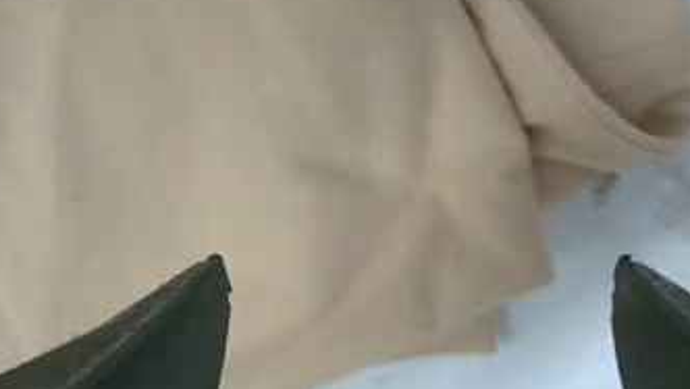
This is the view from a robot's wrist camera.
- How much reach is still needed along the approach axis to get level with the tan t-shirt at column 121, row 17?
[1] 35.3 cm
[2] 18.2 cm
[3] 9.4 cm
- [3]
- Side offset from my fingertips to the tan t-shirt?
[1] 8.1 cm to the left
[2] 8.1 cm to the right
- [1]
